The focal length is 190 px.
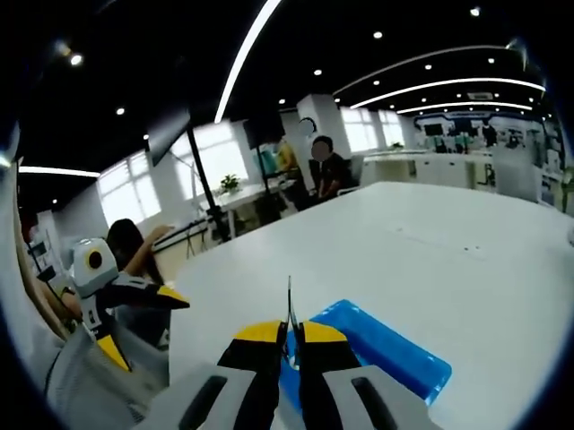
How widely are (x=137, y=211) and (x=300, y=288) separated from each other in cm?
462.8

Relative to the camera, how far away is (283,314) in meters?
0.30

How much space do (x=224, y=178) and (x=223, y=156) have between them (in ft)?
4.39

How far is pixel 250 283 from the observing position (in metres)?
0.41

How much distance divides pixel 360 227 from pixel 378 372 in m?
0.52

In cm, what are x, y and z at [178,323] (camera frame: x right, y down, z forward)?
(-23.6, 19.9, 31.4)

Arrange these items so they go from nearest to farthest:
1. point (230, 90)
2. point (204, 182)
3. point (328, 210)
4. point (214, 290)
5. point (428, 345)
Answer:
point (428, 345) → point (214, 290) → point (328, 210) → point (204, 182) → point (230, 90)

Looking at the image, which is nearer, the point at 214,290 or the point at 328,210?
the point at 214,290

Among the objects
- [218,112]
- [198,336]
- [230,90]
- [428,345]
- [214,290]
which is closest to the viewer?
[428,345]

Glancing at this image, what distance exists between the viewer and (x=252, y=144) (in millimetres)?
1849

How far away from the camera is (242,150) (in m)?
4.08

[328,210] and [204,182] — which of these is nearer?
[328,210]

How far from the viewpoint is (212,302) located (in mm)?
370

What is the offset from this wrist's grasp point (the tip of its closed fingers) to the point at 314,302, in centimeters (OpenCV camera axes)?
(3.8, 6.3, 18.2)

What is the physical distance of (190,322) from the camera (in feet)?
1.03

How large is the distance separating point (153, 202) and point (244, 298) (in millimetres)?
4372

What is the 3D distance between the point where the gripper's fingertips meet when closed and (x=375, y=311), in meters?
0.18

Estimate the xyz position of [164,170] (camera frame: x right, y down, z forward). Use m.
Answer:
(-2.822, -1.332, 3.446)

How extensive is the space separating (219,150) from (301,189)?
8.321 ft

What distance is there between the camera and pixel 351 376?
49mm

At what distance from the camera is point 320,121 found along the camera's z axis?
350.5cm

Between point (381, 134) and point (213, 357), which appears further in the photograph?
point (381, 134)

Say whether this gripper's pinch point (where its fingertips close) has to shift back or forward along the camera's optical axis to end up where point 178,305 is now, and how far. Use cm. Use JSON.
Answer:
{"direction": "forward", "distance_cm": 7.8}

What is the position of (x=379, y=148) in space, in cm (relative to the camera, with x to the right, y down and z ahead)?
(280.1, -254.5, 505.4)

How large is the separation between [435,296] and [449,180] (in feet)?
7.85

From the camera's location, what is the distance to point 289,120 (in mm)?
4267

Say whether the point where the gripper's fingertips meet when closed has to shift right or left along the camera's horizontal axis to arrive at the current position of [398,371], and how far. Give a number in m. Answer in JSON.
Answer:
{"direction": "right", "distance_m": 0.116}
